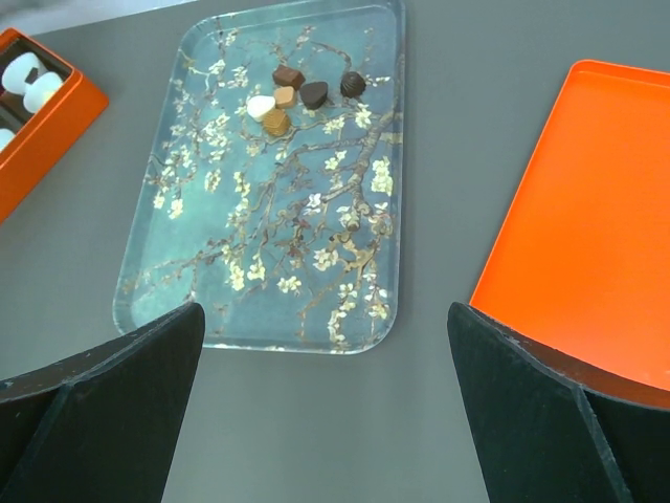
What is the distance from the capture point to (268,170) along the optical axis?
0.466 metres

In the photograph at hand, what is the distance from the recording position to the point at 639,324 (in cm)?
33.0

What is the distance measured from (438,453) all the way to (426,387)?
5.3cm

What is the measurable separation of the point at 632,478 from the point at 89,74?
0.761 meters

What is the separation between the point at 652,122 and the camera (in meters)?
0.383

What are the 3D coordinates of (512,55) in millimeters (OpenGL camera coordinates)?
(194, 218, -443)

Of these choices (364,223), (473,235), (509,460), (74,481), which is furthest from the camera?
(364,223)

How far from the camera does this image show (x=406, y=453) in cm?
34.1

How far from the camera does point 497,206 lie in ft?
1.284

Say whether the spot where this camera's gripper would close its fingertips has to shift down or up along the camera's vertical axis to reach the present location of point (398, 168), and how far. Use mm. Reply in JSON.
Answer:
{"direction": "up", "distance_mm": 111}

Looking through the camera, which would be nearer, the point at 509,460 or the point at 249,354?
the point at 509,460

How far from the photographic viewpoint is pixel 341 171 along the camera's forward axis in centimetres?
44.3

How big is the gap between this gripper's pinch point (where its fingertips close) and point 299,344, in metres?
0.253

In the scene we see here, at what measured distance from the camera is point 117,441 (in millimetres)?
89

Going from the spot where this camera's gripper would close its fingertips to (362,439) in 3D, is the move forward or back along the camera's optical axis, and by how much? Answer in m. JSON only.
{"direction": "forward", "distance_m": 0.204}

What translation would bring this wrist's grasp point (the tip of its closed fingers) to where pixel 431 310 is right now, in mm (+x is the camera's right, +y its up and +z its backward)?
(92, -31, -226)

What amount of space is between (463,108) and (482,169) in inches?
3.03

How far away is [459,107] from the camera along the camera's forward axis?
1.437 feet

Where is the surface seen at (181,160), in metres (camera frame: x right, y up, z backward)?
(-0.190, 0.117, -0.507)

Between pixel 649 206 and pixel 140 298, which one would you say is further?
pixel 140 298

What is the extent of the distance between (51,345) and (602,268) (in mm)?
576

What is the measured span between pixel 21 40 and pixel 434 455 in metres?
0.789

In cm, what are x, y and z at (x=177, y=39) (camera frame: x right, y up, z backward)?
(-23.0, 31.5, -59.4)

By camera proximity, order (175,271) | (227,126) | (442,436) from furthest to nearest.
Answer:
(227,126), (175,271), (442,436)

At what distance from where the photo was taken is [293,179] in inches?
17.88

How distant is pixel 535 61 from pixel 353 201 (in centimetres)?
24.7

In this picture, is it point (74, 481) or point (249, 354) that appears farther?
point (249, 354)
